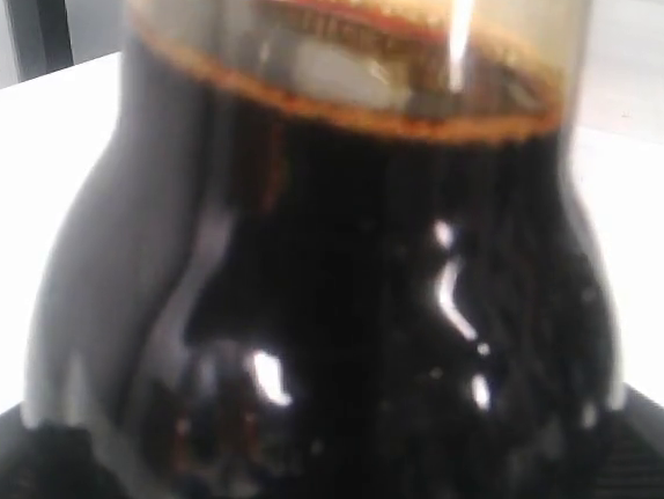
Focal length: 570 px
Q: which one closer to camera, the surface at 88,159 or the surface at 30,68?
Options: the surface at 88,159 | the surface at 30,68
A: the surface at 88,159
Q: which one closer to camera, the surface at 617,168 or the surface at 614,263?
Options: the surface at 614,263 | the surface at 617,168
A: the surface at 614,263
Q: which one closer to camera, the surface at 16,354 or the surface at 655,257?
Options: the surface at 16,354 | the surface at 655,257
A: the surface at 16,354
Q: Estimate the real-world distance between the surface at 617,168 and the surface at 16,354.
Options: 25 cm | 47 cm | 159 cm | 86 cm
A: 47 cm
